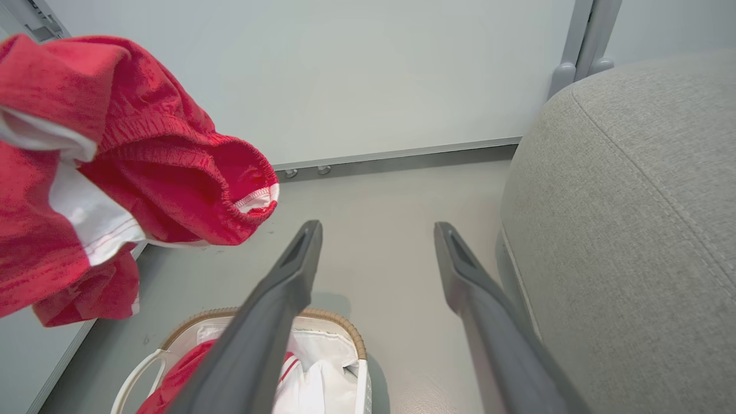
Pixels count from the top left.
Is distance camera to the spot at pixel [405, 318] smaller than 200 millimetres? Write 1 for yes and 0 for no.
0

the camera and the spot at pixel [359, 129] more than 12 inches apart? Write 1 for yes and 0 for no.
1

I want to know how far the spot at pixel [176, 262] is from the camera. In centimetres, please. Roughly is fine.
68

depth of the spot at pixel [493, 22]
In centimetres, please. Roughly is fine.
48

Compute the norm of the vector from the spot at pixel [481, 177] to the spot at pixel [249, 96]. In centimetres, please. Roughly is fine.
56

